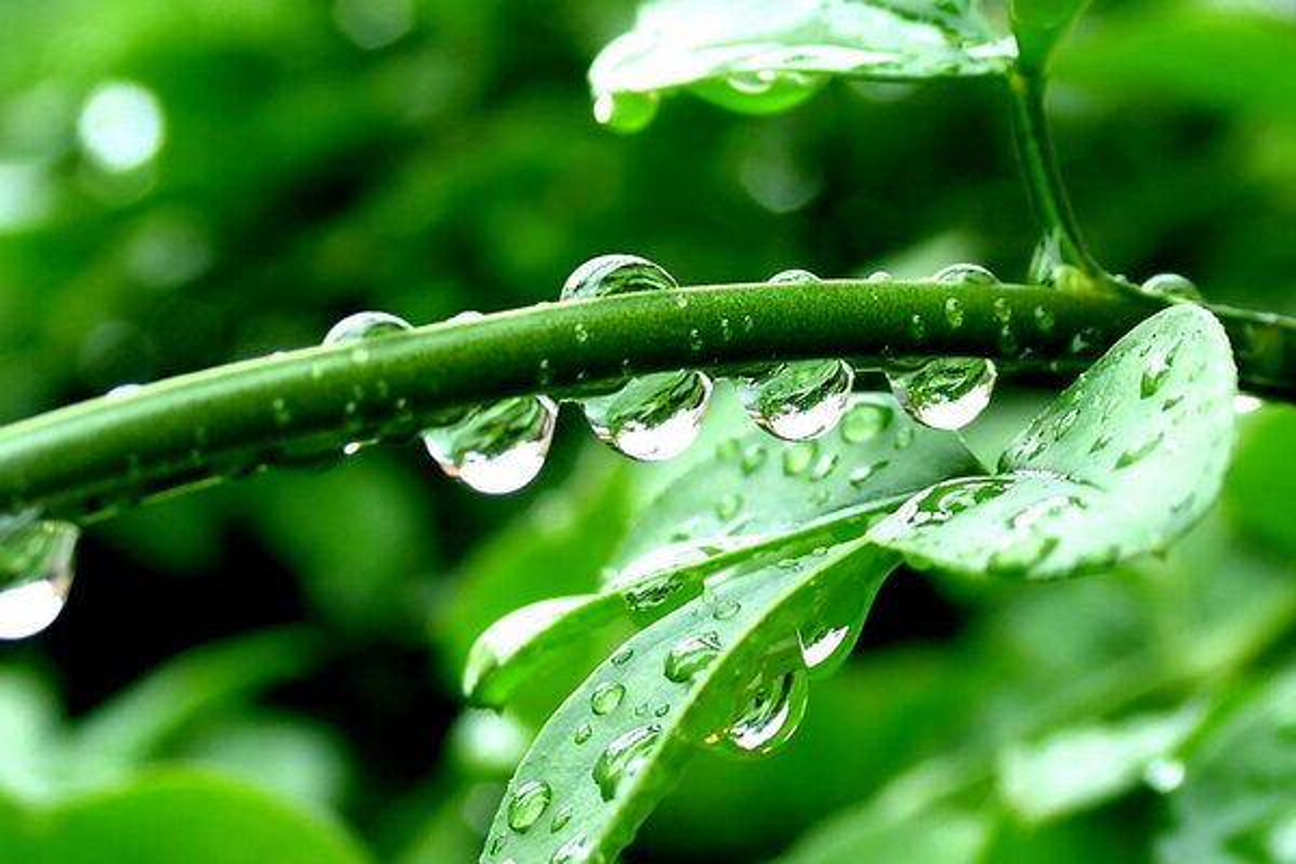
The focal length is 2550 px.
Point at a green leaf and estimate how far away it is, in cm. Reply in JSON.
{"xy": [1091, 465], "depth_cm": 9.1}
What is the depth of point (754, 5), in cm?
11.7
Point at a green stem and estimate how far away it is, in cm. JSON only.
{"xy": [1046, 178], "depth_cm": 10.7}
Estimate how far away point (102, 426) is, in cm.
8.3
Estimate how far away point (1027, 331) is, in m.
0.096
